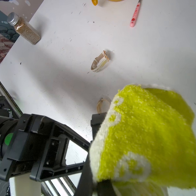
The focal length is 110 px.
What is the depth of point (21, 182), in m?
0.133
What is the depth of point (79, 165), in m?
0.139
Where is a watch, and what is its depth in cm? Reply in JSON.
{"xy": [100, 61], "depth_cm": 38.3}
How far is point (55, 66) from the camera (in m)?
0.445
